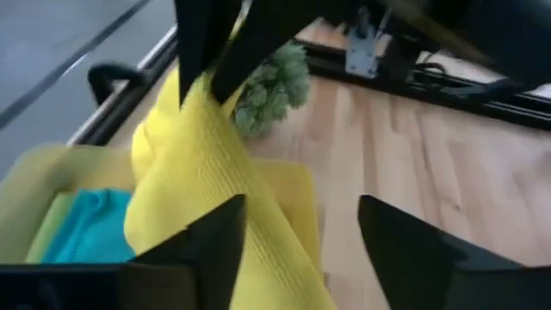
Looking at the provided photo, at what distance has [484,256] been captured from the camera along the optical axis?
6.1 cm

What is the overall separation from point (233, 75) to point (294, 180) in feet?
0.80

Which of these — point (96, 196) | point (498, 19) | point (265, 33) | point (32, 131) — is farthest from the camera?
point (32, 131)

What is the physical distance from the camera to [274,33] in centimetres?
9.2

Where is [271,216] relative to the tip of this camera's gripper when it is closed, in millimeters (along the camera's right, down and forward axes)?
(-13, 6, 11)

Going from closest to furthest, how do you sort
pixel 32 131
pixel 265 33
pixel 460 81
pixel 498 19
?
pixel 498 19 < pixel 265 33 < pixel 460 81 < pixel 32 131

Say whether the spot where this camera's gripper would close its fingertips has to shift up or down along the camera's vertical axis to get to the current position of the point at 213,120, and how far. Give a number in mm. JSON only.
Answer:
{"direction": "up", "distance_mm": 34}

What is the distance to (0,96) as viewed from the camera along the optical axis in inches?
62.53

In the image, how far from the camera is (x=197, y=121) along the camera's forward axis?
111 mm

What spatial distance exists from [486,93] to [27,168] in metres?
0.62

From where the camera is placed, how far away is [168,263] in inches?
2.27

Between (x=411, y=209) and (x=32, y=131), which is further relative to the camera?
(x=32, y=131)

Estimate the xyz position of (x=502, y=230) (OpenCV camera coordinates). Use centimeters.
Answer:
(27.1, 8.8, 33.3)

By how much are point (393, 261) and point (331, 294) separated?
20.8cm

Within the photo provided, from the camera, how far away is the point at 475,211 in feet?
1.13

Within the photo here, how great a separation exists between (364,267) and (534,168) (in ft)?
1.09

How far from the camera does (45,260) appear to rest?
0.22m

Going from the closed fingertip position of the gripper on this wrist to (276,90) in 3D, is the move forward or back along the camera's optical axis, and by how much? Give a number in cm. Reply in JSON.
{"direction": "forward", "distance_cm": 17.7}

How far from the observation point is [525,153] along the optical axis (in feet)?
1.40

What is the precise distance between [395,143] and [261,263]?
34.0 centimetres

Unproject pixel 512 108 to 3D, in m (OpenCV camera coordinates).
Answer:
(0.403, -0.085, 0.473)

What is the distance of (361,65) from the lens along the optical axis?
0.48 meters

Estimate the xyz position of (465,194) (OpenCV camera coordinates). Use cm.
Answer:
(24.5, 4.8, 36.1)

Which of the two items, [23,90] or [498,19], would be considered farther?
[23,90]

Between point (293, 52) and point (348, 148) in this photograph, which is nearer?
point (293, 52)

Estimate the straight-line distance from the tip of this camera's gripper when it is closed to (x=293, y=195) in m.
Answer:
0.22

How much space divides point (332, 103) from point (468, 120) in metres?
0.23
